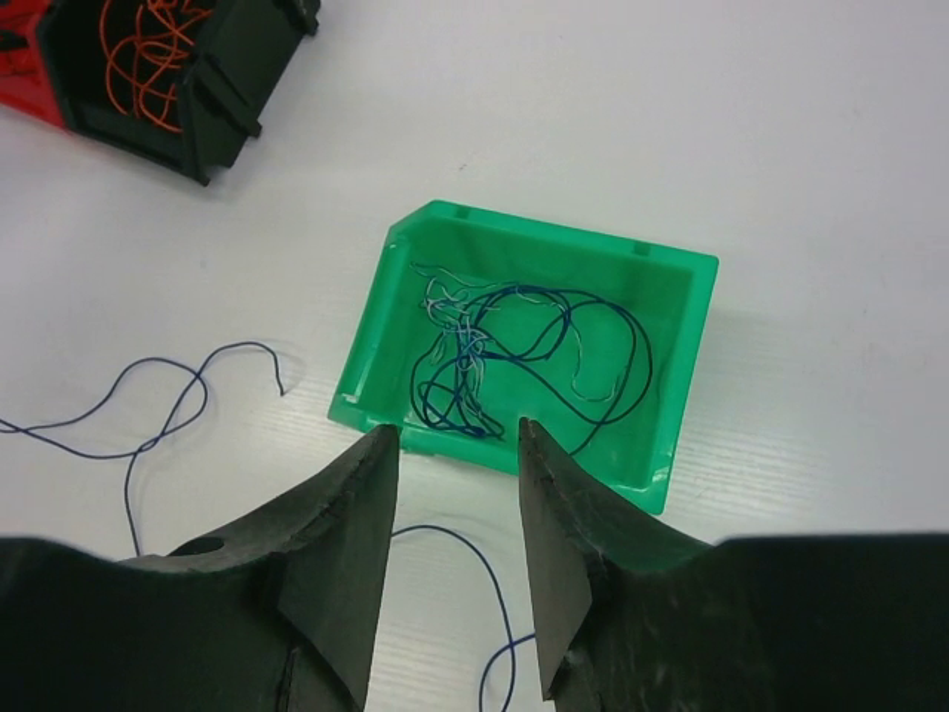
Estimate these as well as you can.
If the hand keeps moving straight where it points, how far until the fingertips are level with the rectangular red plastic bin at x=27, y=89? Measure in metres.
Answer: The gripper's remaining advance to be level with the rectangular red plastic bin at x=27, y=89 is 0.323 metres.
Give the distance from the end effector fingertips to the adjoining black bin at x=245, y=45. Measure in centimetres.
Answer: The adjoining black bin at x=245, y=45 is located 34.7 centimetres from the end effector's fingertips.
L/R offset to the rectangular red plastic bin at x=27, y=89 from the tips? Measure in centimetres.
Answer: The TCP must translate sideways to align with the rectangular red plastic bin at x=27, y=89, by 30.6 centimetres to the left.
